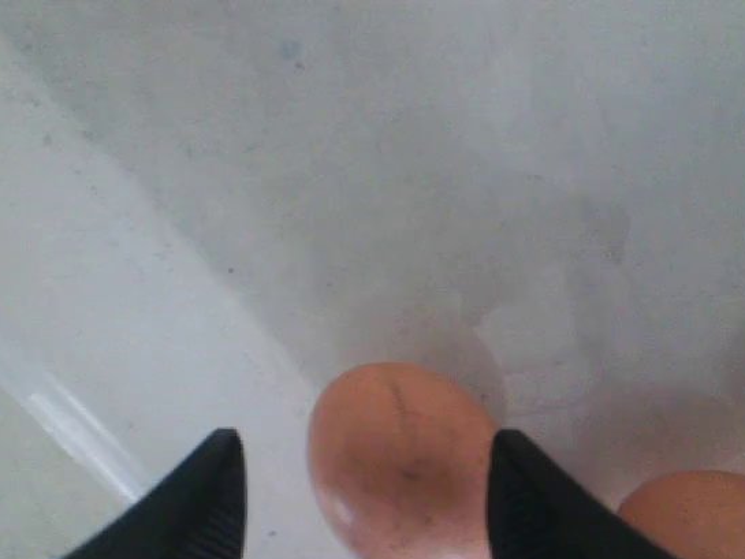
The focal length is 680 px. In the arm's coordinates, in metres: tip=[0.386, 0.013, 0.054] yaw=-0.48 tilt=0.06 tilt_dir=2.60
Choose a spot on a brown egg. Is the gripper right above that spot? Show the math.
Brown egg: at (399, 436)
Where the gripper would land: (374, 421)
Offset right in the image ≈ 0.005 m
Offset up in the image ≈ -0.002 m
Image right, in the arm's axes = (cos(yaw), sin(yaw)) = (cos(-0.48), sin(-0.48)) = (0.887, -0.462)
Image up, in the arm's axes = (-sin(yaw), cos(yaw)) = (0.462, 0.887)
Move = offset right * image right + offset up * image up = 0.005 * (0.887, -0.462) + (-0.002) * (0.462, 0.887) = (0.004, -0.004) m
New position = tip + move = (0.386, 0.013) + (0.004, -0.004) = (0.390, 0.009) m
Distance to move = sqrt(0.004^2 + (-0.004)^2) = 0.006 m
Lined up (within 0.02 m)? 0.006 < 0.02, so yes
